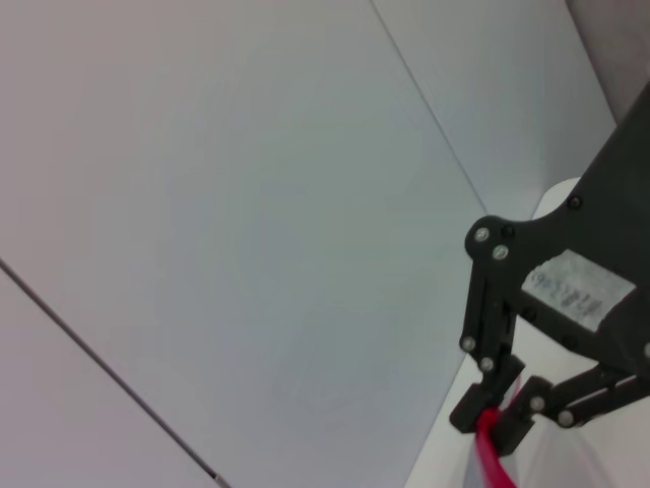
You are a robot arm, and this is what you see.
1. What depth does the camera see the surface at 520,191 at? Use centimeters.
70.5cm
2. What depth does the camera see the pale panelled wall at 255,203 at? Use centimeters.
43.7cm
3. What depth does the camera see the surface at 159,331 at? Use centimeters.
37.7cm
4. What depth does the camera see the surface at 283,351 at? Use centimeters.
44.3cm
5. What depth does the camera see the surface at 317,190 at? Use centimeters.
48.2cm
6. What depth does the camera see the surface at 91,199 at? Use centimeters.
35.5cm
